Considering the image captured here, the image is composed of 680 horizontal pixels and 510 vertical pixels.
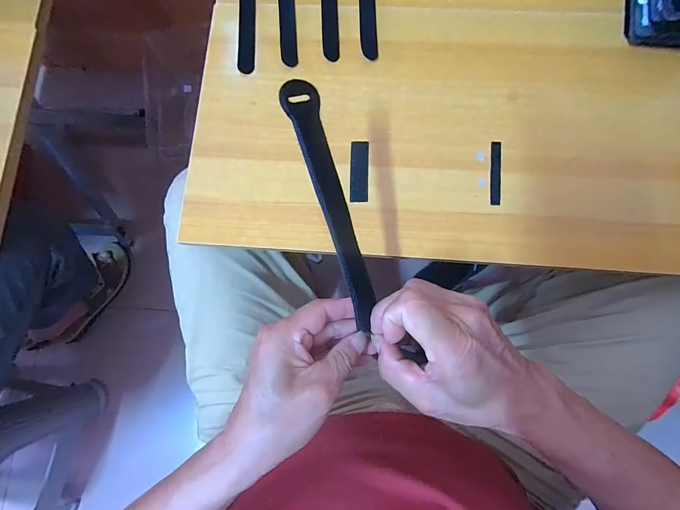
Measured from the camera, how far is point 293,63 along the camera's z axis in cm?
37.5

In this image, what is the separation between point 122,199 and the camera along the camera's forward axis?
2.667 feet

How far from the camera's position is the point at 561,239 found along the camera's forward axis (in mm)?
332

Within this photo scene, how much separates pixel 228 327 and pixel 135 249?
0.663 metres

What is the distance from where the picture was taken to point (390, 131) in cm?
35.4

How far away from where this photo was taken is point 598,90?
1.173 ft

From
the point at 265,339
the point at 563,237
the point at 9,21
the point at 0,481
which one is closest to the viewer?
the point at 265,339

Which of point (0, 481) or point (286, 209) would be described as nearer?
point (286, 209)

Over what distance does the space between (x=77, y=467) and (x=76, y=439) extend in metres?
0.066

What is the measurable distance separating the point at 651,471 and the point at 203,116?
1.639 ft

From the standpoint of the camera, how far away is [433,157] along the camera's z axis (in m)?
0.348

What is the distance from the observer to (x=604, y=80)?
0.357 meters

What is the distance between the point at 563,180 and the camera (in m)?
0.345

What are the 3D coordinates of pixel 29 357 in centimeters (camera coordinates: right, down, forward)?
(-66.4, 21.9, 68.8)

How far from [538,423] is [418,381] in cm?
8.4

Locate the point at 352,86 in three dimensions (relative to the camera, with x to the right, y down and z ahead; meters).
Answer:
(0.014, -0.191, 0.367)

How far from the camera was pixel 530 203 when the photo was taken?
34.0cm

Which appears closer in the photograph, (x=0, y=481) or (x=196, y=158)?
(x=196, y=158)

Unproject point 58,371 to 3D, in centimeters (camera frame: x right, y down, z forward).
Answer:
(-65.8, 27.2, 75.4)

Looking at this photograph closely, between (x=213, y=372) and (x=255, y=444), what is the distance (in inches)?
6.55

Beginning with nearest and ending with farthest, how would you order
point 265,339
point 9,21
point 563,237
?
point 265,339
point 563,237
point 9,21

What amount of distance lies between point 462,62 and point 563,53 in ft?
0.362
